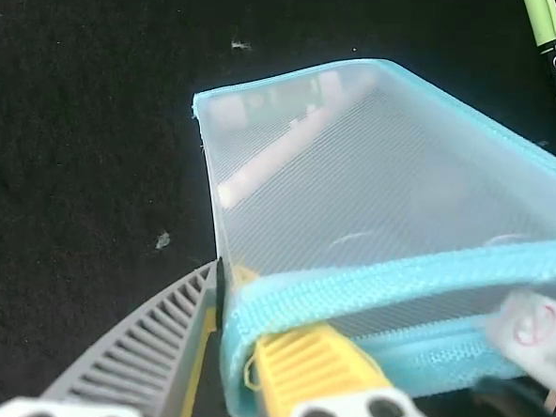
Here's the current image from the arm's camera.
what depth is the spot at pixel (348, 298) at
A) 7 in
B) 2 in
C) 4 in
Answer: C) 4 in
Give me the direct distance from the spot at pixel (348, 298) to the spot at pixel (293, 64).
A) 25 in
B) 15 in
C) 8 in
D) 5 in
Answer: C) 8 in
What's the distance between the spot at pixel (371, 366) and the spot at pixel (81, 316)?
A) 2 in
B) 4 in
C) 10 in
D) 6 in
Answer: C) 10 in
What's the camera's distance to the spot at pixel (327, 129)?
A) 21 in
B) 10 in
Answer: B) 10 in
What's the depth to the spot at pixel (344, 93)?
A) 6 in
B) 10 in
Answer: B) 10 in
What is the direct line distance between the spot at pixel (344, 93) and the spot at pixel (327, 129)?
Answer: 1 in
